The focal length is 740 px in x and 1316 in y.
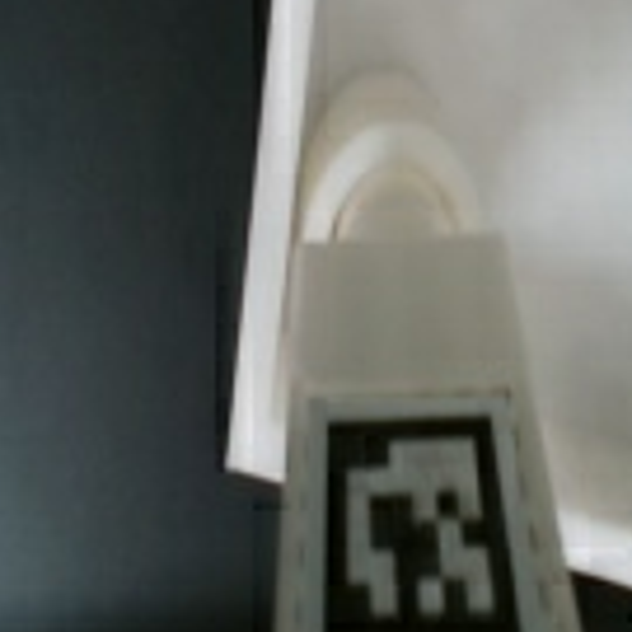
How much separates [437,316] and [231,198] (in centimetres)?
7.6

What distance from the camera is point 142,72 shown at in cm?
15.0

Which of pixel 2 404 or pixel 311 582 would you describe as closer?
pixel 311 582

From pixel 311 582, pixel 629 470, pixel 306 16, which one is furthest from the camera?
pixel 629 470

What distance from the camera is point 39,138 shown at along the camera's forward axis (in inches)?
6.05

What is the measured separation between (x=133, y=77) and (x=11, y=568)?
0.237ft

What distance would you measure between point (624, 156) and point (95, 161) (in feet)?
0.355

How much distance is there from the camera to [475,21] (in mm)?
144

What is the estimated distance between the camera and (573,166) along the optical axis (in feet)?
0.491

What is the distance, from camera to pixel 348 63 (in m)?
0.146

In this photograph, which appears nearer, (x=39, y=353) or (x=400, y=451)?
(x=400, y=451)

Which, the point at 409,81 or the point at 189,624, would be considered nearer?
the point at 409,81

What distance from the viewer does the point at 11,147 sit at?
0.154 m

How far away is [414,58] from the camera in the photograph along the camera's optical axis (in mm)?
146

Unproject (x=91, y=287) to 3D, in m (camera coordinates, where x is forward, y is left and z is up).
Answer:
(0.160, 0.047, 0.003)

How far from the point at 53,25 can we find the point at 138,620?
0.256 feet

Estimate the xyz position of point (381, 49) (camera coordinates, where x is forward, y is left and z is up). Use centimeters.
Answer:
(14.6, -1.3, 3.0)

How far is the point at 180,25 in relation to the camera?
148 mm

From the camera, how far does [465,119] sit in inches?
5.84

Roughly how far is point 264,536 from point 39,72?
0.239ft

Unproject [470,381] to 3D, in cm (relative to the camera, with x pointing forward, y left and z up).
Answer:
(8.3, -1.8, -0.4)

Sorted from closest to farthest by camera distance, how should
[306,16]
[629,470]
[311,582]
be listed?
[311,582] < [306,16] < [629,470]

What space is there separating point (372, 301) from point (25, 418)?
0.345 ft
